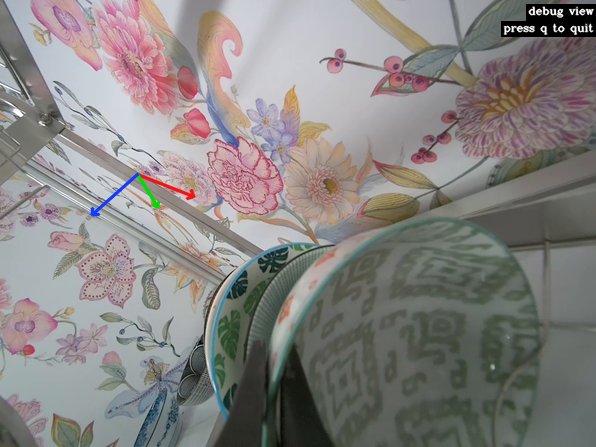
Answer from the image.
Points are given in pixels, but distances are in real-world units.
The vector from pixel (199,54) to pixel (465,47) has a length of 9.1 inches.
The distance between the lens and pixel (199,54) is 9.5 inches.
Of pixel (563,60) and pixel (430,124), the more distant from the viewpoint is pixel (430,124).
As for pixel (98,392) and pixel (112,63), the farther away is pixel (98,392).
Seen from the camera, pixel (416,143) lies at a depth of 9.8 inches.
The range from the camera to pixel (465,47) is 7.3 inches.
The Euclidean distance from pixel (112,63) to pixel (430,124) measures 14.4 inches.
